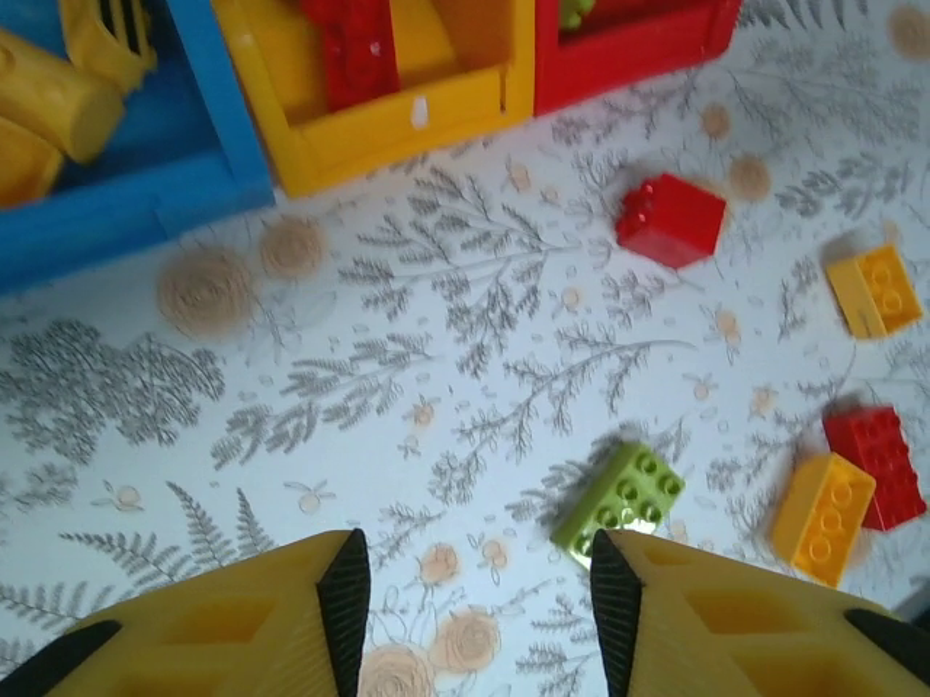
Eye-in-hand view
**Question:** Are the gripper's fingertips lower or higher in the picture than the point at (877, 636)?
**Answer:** The gripper's fingertips are higher in the picture.

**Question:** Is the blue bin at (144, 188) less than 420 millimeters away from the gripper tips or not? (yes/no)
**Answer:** yes

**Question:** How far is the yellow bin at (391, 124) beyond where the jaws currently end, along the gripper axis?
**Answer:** 7.3 inches or so.

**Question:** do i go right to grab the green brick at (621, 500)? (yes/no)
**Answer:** yes

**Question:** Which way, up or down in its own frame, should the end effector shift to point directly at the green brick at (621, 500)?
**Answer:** Shift down.

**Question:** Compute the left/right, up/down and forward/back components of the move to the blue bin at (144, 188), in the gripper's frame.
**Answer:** Using the gripper's own axes, the move from the fingertips to the blue bin at (144, 188) is 4.5 inches left, 1.5 inches up and 5.1 inches forward.

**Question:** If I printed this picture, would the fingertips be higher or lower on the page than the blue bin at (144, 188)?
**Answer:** In the picture, the fingertips appear lower than the blue bin at (144, 188).

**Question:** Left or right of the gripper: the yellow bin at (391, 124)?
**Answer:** I'm going with left.

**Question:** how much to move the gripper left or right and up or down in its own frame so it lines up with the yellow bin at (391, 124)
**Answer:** It's 1.4 inches left and 2.1 inches up in the gripper's frame.

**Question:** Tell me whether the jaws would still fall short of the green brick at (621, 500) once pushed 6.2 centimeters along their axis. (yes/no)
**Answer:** yes

